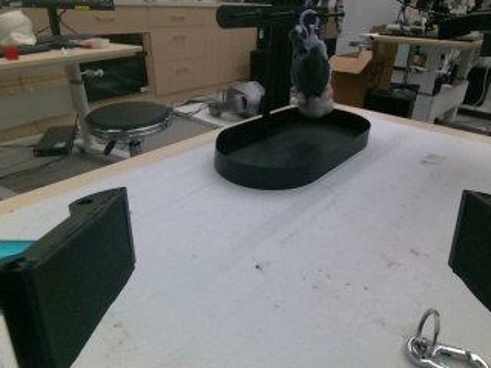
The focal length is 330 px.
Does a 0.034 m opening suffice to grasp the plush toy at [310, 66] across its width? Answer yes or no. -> no
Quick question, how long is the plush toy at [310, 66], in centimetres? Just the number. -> 12.2
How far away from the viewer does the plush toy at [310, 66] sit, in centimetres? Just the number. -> 47.3
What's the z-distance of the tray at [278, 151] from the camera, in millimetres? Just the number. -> 500
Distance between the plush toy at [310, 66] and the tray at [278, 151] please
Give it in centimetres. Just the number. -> 12.9
